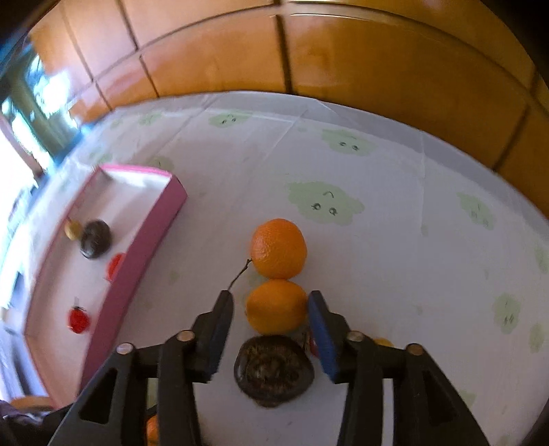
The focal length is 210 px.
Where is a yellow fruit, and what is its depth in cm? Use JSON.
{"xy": [277, 305], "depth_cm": 11.9}
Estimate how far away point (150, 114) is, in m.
0.34
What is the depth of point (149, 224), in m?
0.16
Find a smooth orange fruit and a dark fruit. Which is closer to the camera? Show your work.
Smooth orange fruit: at (279, 248), depth ≈ 12.9 cm
Dark fruit: at (273, 369), depth ≈ 10.4 cm
Depths: 10.4 < 12.9
Answer: dark fruit
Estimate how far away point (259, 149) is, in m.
0.22
